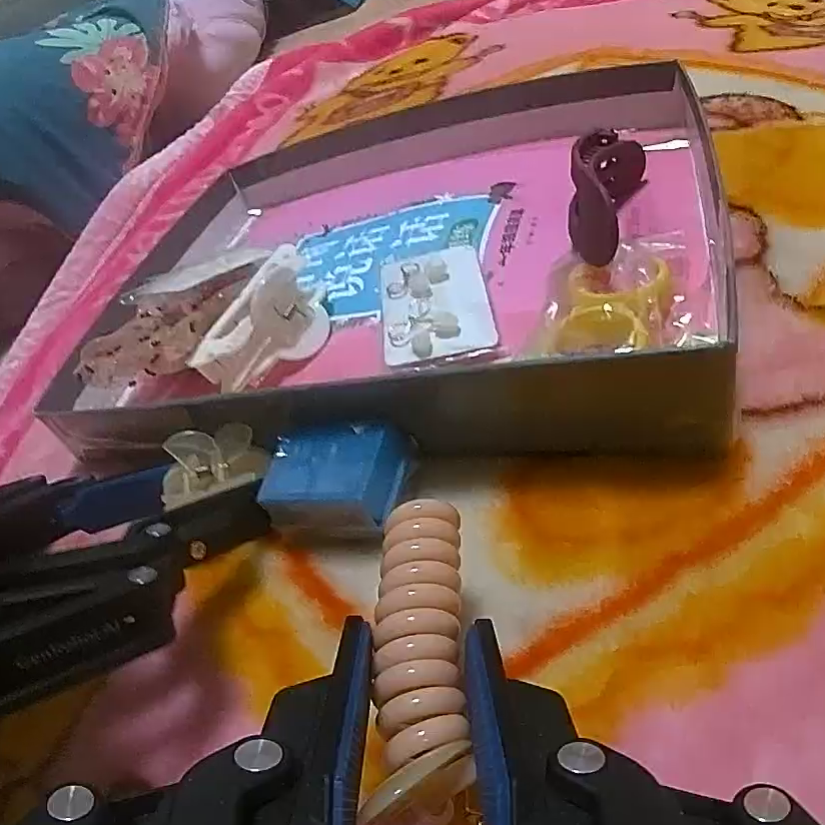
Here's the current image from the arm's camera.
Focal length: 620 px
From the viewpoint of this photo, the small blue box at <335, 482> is 17.5 centimeters away.
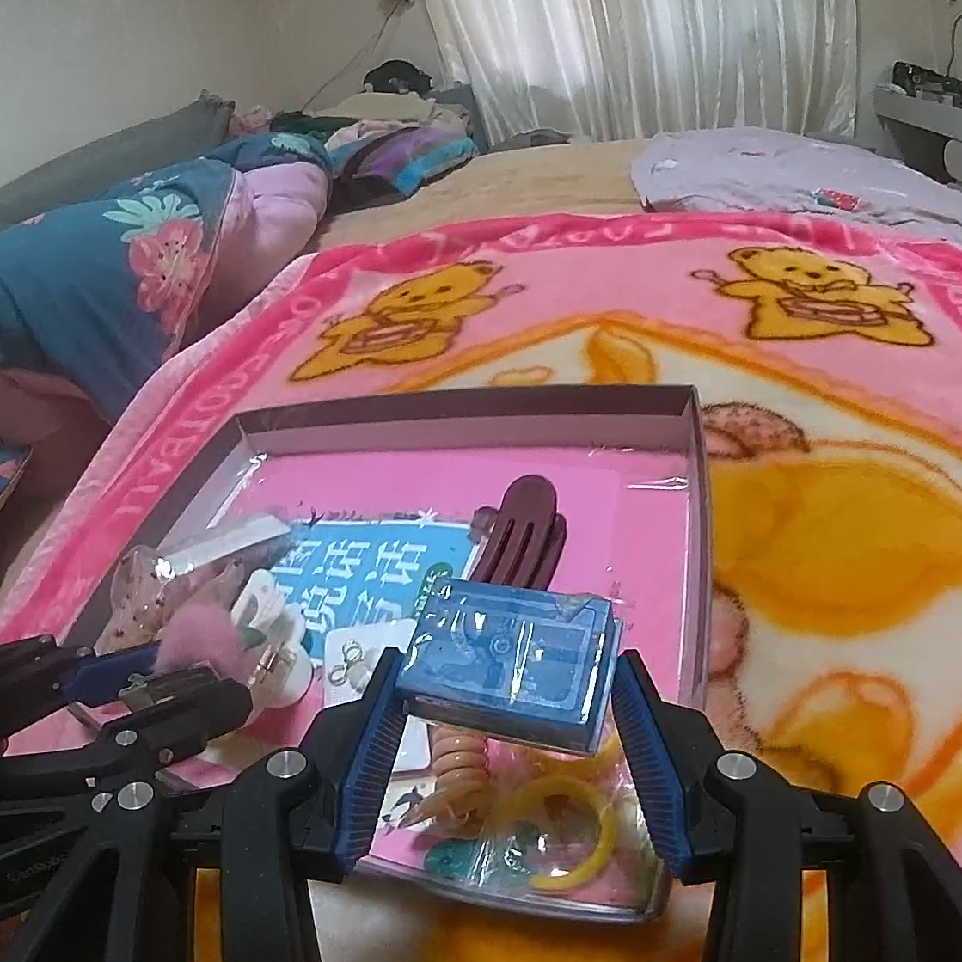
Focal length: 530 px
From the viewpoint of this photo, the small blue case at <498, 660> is 10.4 centimeters away.
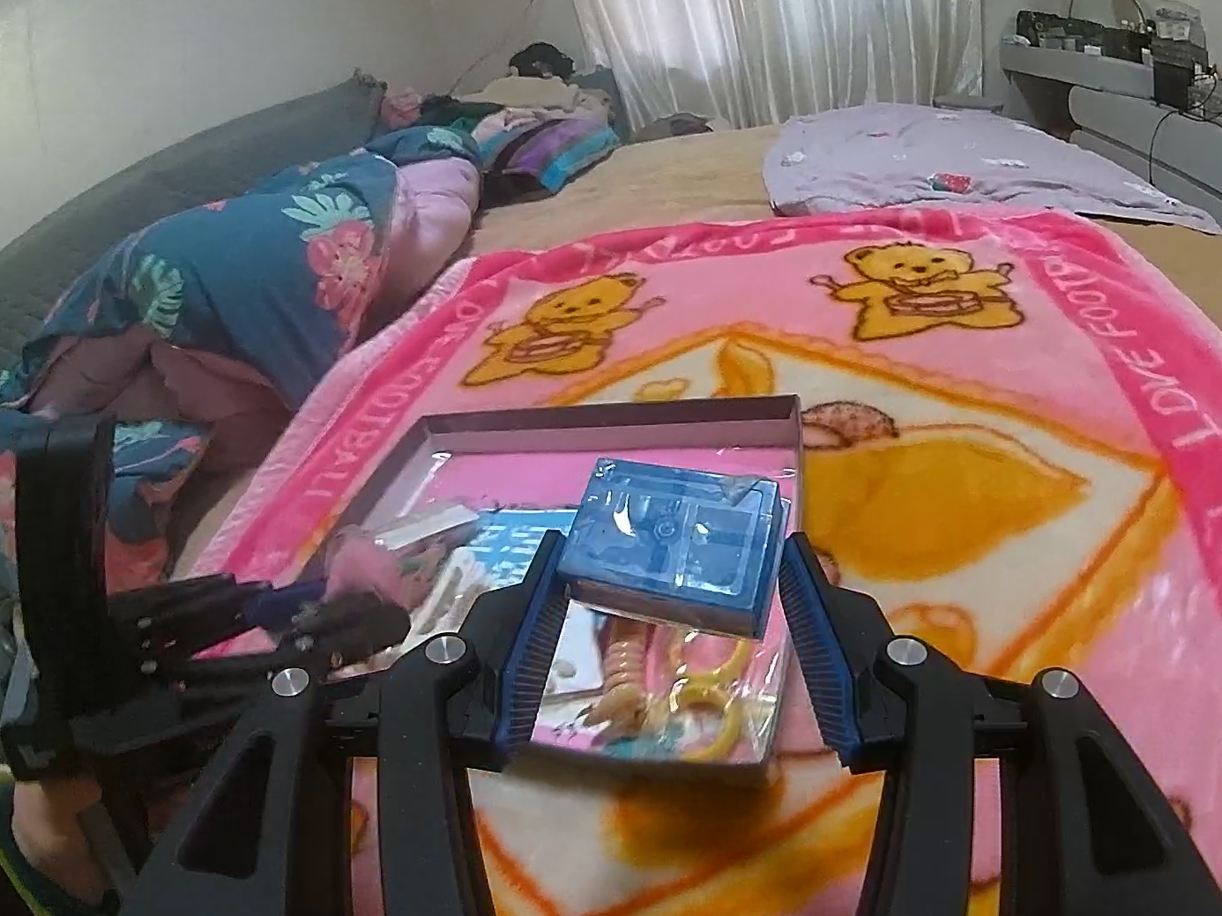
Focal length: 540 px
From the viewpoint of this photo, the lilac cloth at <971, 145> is 92.5 centimeters away.
